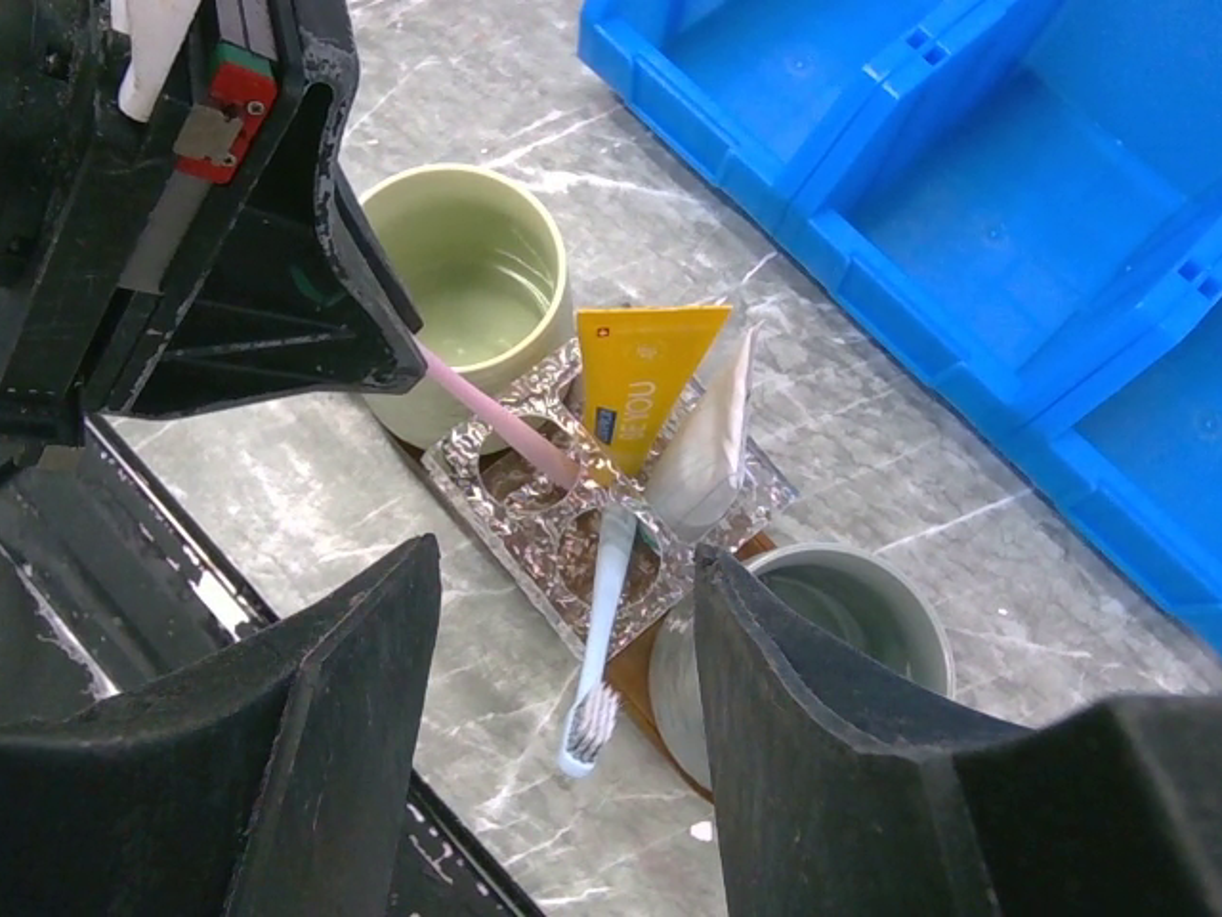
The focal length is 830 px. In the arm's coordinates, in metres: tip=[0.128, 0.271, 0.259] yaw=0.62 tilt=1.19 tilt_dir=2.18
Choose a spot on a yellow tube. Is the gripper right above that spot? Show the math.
Yellow tube: pixel (642, 344)
Spot straight below the gripper: (568, 645)
Offset right in the image ≈ 0.022 m
Offset up in the image ≈ 0.085 m
Image right, in the arm's axes = (cos(yaw), sin(yaw)) = (cos(0.62), sin(0.62)) = (0.814, 0.581)
Image up, in the arm's axes = (-sin(yaw), cos(yaw)) = (-0.581, 0.814)
Move = offset right · image right + offset up · image up = 0.022 · (0.814, 0.581) + 0.085 · (-0.581, 0.814) = (-0.031, 0.082) m
Goal = tip + move = (0.128, 0.271) + (-0.031, 0.082) = (0.097, 0.353) m
Length of the move = √((-0.031)² + 0.082²) = 0.088 m
Lined up (within 0.02 m)? 0.088 ≥ 0.02, so no
